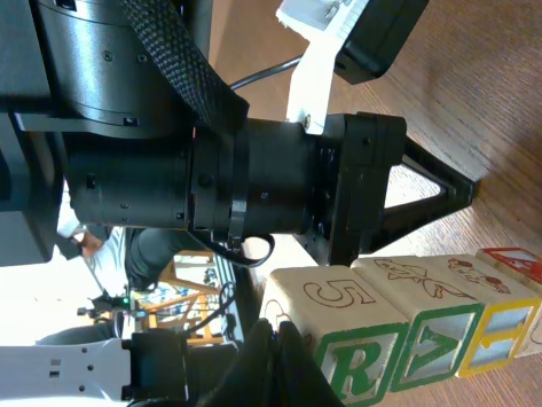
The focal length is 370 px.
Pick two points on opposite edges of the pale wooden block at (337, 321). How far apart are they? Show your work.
Real size ≈ 4.2 cm
Endpoints: (288, 268), (390, 377)
Apparent size = √((390 - 288)² + (377 - 268)²) = 149 px
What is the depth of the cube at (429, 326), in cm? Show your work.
Real size ≈ 3.9 cm
Endpoints: (408, 257), (445, 377)
Apparent size = √((445 - 408)² + (377 - 257)²) = 126 px
Distance = focal length · real size / apparent size = 370 · 3.9 / 126 = 11.5 cm
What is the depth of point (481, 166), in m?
0.213
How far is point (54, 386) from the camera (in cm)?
31.9
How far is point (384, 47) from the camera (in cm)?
15.8
